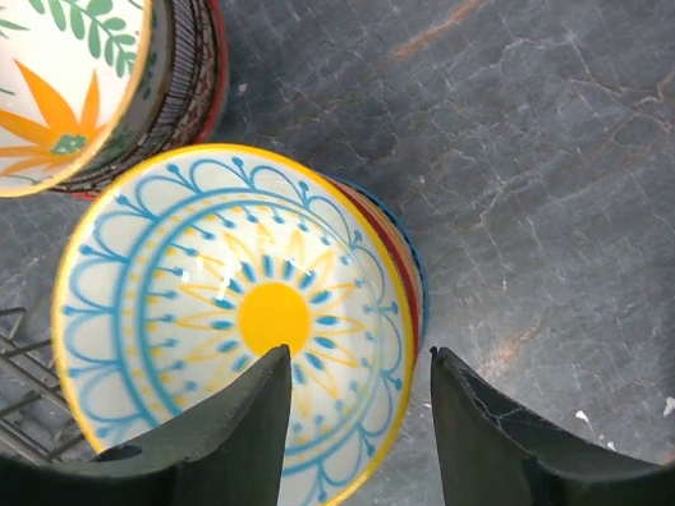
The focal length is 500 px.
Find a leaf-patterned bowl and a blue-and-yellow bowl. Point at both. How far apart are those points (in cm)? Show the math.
Leaf-patterned bowl: at (47, 77), depth ≈ 21.4 cm
Blue-and-yellow bowl: at (234, 321), depth ≈ 19.7 cm
Gap across the image ≈ 13.6 cm
Depth gap = 21.4 - 19.7 = 1.7 cm
Distance = sqrt(gap across the image^2 + depth gap^2) = sqrt(13.6^2 + 1.7^2) = 13.7 cm
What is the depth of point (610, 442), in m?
0.278
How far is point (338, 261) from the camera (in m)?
0.178
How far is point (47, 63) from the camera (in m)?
0.213
